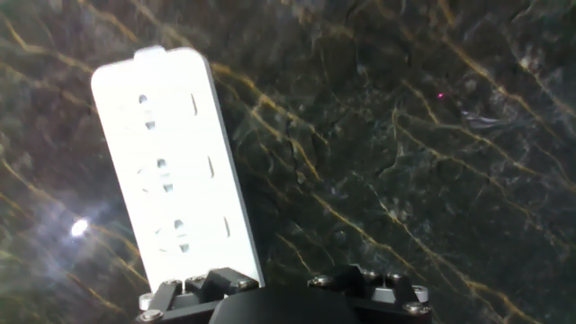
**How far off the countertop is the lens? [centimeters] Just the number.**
29.9

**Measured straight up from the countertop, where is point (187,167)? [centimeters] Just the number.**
2.9

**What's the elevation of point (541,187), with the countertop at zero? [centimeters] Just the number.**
0.0

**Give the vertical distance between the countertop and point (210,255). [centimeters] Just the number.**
2.9

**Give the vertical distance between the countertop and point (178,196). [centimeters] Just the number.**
2.8

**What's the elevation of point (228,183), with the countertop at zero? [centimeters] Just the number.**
2.8

